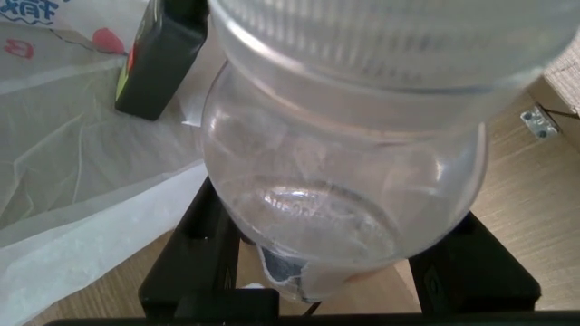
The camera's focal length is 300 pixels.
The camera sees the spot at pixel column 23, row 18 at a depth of 22 centimetres.
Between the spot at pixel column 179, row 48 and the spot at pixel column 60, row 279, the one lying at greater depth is the spot at pixel column 179, row 48.
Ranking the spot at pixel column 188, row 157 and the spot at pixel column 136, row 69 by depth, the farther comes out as the spot at pixel column 188, row 157.
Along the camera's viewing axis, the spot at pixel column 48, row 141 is 20 centimetres out.
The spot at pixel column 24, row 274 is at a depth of 13 centimetres.
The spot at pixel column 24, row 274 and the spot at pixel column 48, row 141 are 10 centimetres apart.
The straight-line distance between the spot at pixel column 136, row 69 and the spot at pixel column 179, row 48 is 4 centimetres.
